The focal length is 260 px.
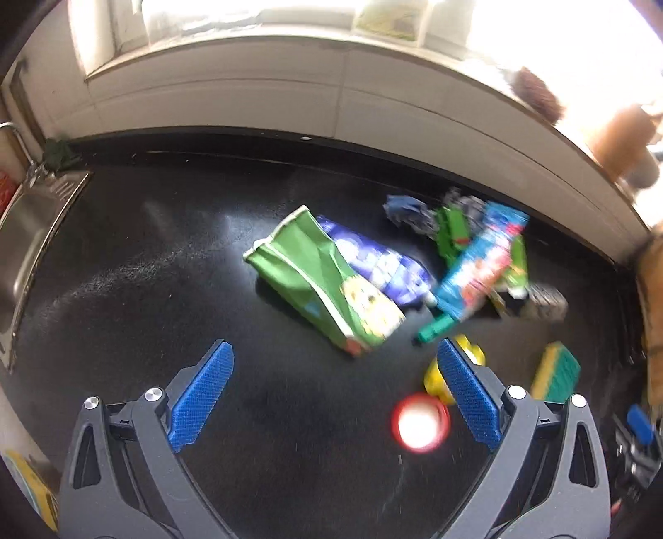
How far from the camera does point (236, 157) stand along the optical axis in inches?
12.34

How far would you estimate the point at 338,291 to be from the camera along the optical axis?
19.7cm

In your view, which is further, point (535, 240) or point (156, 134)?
point (535, 240)

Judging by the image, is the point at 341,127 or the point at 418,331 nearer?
the point at 418,331

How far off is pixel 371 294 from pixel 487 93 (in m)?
0.247

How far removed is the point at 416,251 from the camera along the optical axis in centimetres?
27.5

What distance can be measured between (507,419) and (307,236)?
0.622 feet

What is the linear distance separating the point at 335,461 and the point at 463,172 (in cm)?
35.6

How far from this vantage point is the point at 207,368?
8.7 cm

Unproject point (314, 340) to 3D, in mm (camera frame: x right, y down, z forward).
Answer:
(-15, 61, 219)

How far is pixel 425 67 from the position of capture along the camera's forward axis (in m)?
0.182

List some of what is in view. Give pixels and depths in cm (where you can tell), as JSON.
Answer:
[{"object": "green snack bag", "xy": [327, 285], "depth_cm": 20.0}, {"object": "sink", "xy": [25, 231]}]

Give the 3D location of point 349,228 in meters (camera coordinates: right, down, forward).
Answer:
(0.020, -0.048, 0.278)

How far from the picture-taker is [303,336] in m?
0.219

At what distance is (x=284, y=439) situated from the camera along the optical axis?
0.175 m

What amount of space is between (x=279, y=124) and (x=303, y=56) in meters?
0.101

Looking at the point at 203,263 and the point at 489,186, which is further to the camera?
the point at 489,186

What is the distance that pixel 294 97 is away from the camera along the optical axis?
0.243m
